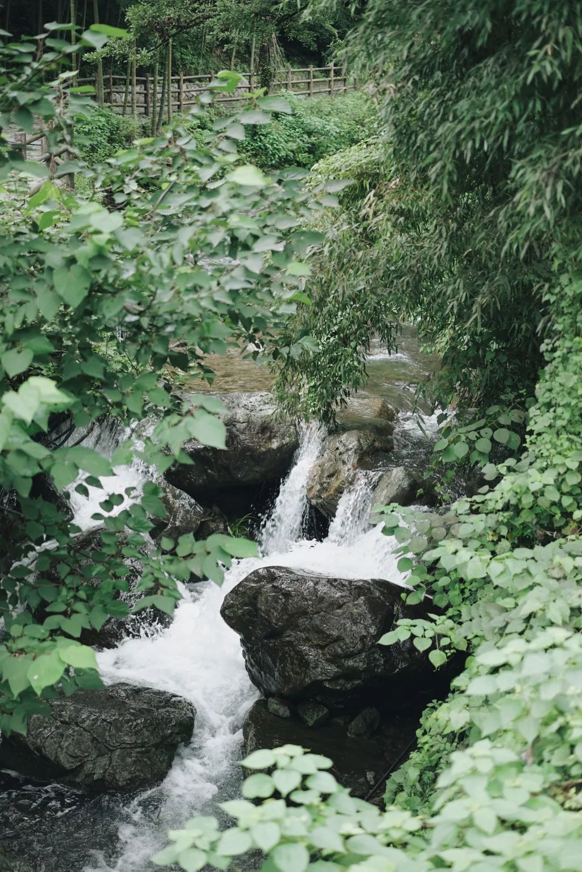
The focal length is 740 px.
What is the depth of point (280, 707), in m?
6.457
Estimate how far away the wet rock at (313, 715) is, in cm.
625.8
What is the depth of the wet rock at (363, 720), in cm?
620.7
